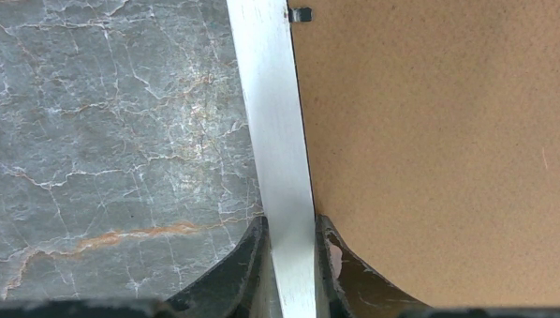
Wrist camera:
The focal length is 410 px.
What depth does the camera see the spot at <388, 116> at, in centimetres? ~14.7 cm
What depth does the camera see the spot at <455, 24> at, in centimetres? ~13.6 cm
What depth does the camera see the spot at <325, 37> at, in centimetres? ~14.1 cm
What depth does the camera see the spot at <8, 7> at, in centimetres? ~14.8 cm
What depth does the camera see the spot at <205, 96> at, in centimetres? ~15.7 cm
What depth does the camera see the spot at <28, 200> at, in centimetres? ~17.1 cm
